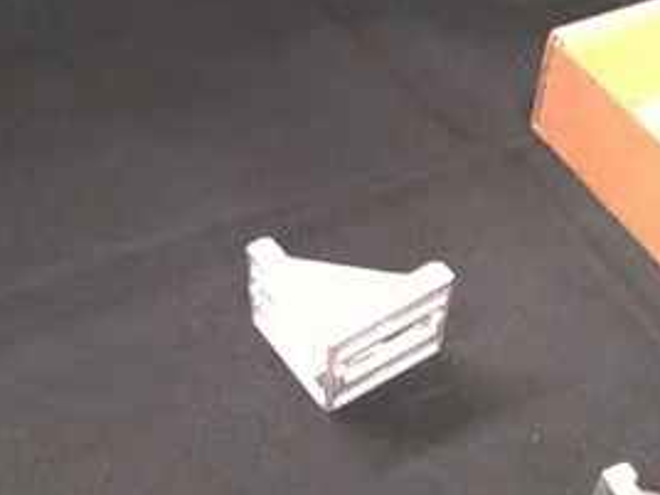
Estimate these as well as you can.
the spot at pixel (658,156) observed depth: 29.8 cm
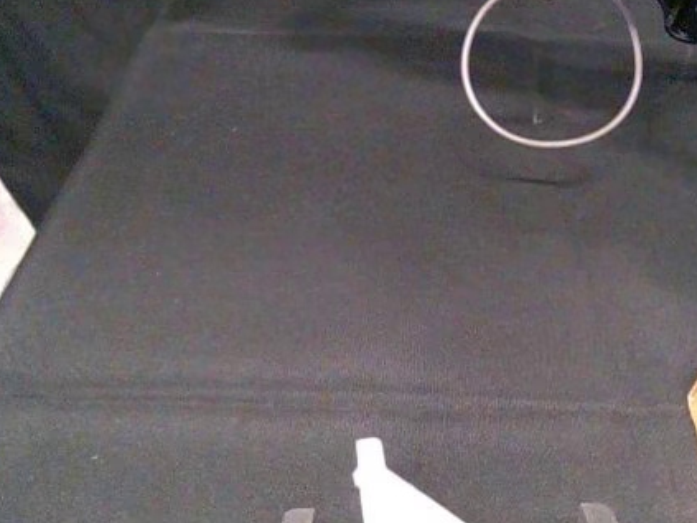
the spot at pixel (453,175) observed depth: 32.1 cm
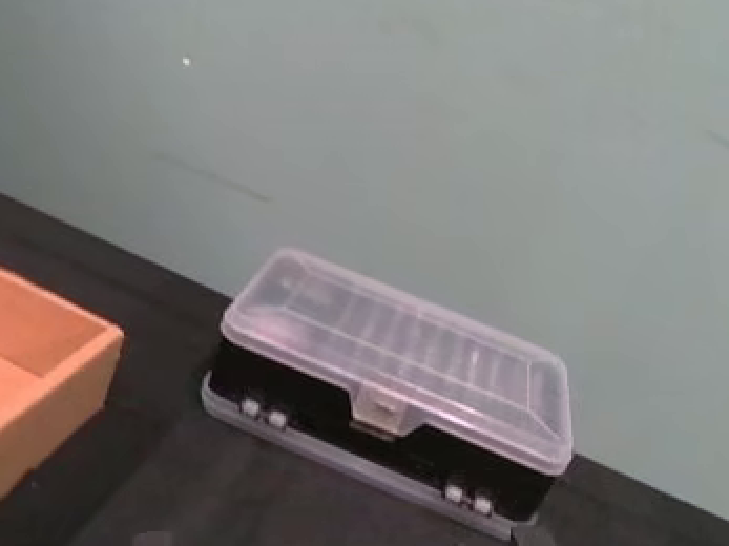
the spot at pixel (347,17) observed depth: 65.8 cm
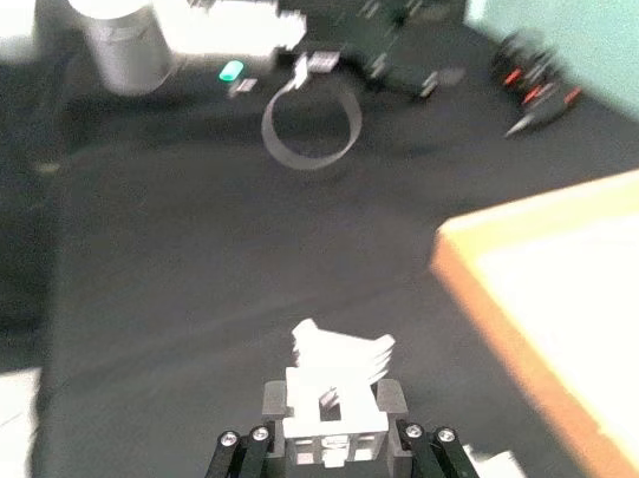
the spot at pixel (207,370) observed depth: 28.8 cm
